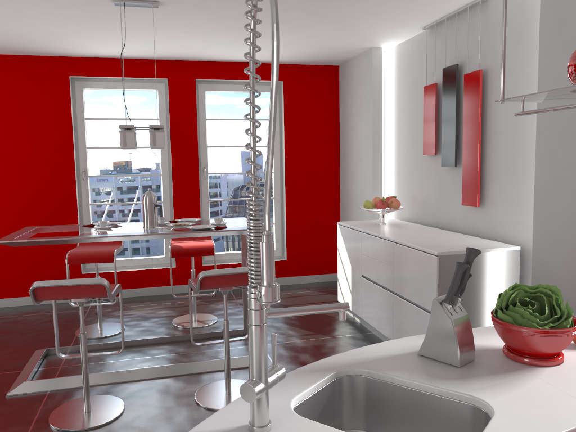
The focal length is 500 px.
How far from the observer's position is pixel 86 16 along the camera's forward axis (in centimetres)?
384

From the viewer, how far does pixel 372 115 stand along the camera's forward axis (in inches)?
200

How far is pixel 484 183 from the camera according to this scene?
146 inches

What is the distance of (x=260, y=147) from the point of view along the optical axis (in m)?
5.91

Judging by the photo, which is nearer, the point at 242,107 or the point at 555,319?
the point at 555,319

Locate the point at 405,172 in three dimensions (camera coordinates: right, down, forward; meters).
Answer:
(1.15, -0.42, 4.88)

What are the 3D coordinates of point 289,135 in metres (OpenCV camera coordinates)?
(0.02, -0.94, 5.85)

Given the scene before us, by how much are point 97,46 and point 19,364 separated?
9.65 feet

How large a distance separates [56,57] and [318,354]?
4007 millimetres

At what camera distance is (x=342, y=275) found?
15.7ft

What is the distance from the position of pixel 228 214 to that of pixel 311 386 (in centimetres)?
470

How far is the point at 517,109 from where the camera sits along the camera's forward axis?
3.34 meters

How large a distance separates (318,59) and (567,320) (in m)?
4.72

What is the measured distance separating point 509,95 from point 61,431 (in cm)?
348

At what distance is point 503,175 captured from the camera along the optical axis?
3.50m

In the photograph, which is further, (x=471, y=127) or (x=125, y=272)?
(x=125, y=272)

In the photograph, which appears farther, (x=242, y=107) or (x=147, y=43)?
(x=242, y=107)

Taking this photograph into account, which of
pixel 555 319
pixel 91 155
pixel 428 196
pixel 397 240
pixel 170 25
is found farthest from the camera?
pixel 91 155

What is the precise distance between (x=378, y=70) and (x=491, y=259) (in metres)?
2.57

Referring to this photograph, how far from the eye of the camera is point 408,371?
1.35 metres

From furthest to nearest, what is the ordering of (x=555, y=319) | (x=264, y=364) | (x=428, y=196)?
(x=428, y=196), (x=555, y=319), (x=264, y=364)

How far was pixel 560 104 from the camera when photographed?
2.71 meters

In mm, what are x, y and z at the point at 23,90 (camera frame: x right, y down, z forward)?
(-2713, -1289, 5113)
